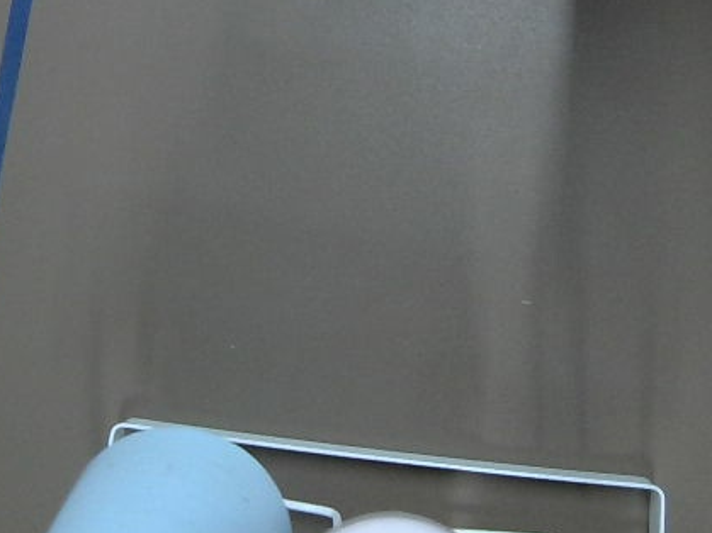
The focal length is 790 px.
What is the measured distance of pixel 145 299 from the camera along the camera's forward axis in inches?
13.90

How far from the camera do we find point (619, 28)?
0.34 m

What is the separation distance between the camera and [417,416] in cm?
34.4

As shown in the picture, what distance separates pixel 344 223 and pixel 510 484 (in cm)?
13.2

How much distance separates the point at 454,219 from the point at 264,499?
0.501 feet

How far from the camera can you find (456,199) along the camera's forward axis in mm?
346

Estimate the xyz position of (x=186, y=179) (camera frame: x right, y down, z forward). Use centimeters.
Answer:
(-7.7, -4.0, 35.4)

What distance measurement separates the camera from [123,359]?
35.3 centimetres

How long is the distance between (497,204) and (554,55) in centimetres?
7.2

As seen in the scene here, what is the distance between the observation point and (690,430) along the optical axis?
0.34 metres

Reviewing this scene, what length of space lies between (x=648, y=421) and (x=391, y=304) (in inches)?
4.62

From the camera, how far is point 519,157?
34.5cm

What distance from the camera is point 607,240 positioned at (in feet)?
1.12

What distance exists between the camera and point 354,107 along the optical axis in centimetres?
35.0

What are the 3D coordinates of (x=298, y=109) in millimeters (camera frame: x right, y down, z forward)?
(-26, -71, 351)

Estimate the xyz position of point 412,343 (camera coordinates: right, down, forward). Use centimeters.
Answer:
(2.4, 3.3, 34.5)

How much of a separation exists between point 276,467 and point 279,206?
114 millimetres

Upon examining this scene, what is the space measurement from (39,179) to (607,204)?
256 mm
